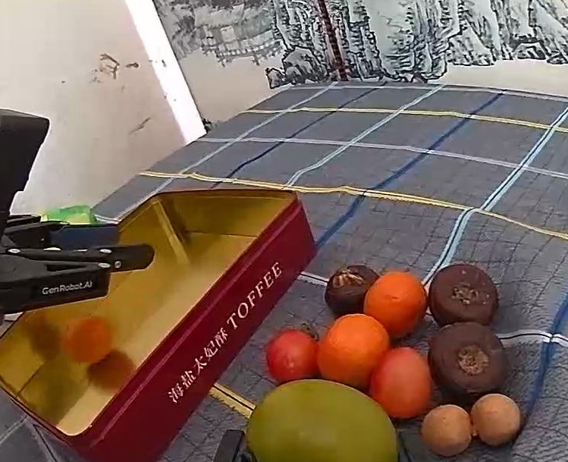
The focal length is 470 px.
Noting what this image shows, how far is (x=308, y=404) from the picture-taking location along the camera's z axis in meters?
0.100

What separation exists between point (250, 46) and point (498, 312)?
0.900 metres

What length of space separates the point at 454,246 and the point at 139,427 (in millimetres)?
239

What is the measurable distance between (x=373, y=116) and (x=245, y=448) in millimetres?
561

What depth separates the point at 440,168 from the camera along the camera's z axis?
16.99 inches

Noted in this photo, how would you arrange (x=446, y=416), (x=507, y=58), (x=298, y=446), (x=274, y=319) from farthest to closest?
(x=507, y=58)
(x=274, y=319)
(x=446, y=416)
(x=298, y=446)

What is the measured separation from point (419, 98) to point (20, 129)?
0.547 m

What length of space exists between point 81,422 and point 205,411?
0.331 feet

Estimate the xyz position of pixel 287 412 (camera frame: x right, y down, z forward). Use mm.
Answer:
(1, 41, 100)

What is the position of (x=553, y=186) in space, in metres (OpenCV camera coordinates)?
(0.229, -0.048, 0.354)

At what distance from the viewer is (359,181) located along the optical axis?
1.468 ft

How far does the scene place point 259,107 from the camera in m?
0.814

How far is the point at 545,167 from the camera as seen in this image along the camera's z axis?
384 millimetres

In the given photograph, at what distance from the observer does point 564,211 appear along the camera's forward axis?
0.319m

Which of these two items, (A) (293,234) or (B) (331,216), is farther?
(B) (331,216)

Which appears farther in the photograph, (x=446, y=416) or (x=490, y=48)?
(x=490, y=48)

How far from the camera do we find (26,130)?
210 mm

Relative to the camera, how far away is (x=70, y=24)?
1030mm

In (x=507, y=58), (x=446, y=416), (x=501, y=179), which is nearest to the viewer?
(x=446, y=416)

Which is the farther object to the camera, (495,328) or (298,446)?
(495,328)

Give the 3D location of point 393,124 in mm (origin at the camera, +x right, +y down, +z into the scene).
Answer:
(132, -136, 561)

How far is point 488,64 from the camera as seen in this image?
2.268ft

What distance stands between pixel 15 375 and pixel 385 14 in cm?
76.9
